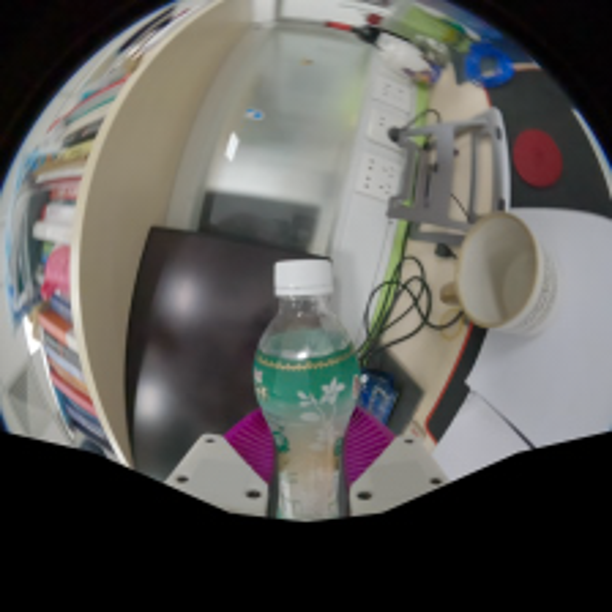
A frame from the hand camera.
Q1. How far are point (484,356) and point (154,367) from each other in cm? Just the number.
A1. 45.8

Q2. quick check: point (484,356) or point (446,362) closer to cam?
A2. point (484,356)

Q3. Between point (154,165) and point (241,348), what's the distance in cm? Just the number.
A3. 32.9

